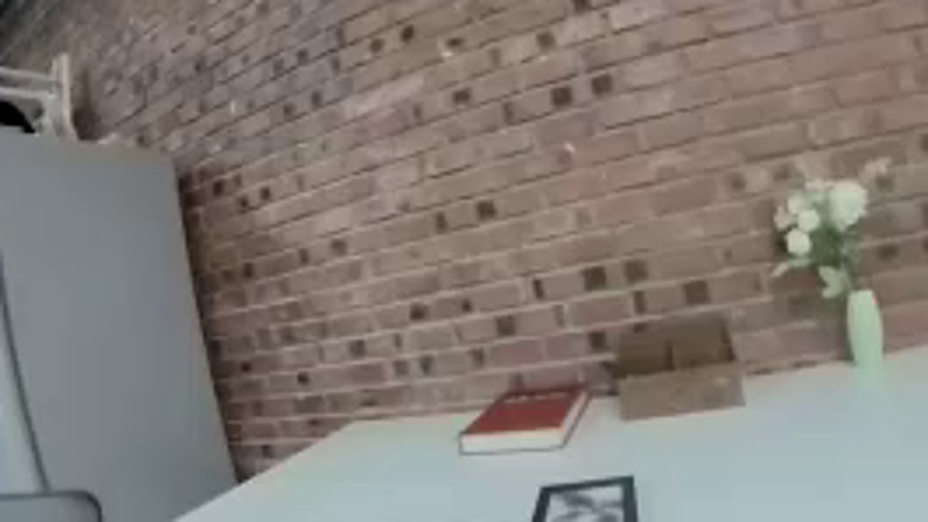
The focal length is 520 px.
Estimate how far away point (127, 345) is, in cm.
103.7
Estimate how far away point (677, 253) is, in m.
0.909
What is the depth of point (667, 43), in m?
0.884
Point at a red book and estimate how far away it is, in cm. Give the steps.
Location: (527, 418)
Opposite edges: (472, 426), (580, 416)
Size in pixels = √((580 − 472)² + (426 − 416)²) = 108 px
True size ≈ 17.6 cm
Depth = focal length × true size / size in pixels = 520 × 17.6 / 108 = 84.7 cm
